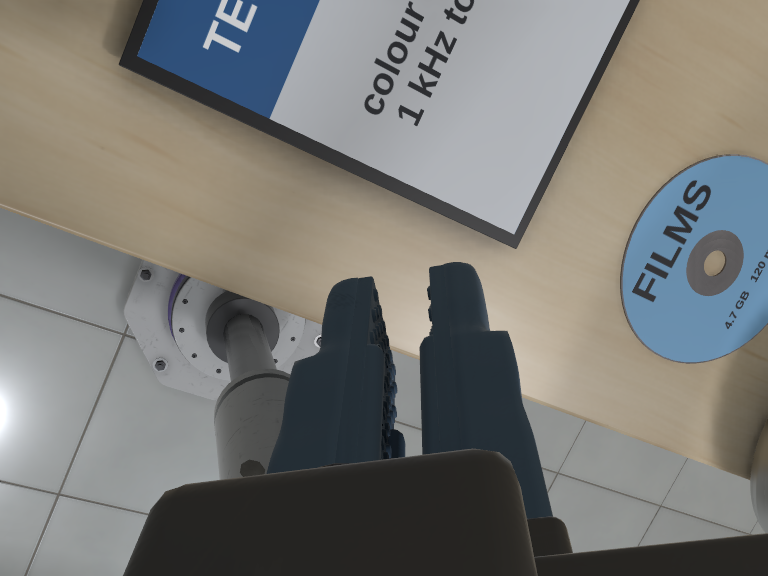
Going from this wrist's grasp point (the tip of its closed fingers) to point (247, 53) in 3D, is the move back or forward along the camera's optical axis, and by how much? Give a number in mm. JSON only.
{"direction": "forward", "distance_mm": 107}

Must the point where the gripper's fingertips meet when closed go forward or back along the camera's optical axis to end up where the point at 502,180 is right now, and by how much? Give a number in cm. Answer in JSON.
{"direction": "forward", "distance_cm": 15.2}

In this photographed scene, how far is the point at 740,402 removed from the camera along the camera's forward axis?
1.348ft

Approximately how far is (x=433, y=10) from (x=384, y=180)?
0.240ft

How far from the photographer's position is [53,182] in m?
0.271

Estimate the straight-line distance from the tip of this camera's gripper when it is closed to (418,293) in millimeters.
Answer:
173

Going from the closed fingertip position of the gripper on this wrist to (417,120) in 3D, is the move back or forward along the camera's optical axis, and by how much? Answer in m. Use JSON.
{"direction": "forward", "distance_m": 0.133}

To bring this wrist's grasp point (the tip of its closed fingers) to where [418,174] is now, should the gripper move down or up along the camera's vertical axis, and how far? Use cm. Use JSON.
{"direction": "up", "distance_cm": 5.8}

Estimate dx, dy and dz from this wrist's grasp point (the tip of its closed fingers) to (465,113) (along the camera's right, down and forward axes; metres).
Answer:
(0.030, -0.085, 0.138)

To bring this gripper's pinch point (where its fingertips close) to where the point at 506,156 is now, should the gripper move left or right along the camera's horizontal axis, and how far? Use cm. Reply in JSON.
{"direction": "right", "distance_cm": 5.0}

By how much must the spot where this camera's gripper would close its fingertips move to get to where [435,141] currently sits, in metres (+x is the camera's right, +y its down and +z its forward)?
(0.016, -0.072, 0.138)

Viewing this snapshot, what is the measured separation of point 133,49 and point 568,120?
19.0 cm

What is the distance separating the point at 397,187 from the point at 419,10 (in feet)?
0.242

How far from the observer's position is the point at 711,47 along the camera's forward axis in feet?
1.106

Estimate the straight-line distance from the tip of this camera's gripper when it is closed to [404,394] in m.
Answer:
1.242

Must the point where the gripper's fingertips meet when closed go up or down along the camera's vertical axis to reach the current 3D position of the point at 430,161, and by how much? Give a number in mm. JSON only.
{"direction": "up", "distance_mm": 64}

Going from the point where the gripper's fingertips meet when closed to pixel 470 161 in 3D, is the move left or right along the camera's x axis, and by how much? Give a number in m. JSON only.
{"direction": "right", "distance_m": 0.033}

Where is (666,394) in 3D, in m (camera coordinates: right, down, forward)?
(0.165, 0.062, 0.393)

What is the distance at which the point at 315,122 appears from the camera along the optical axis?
11.01 inches

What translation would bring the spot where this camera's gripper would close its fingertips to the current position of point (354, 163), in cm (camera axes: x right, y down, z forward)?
(-1.9, -6.1, 13.1)
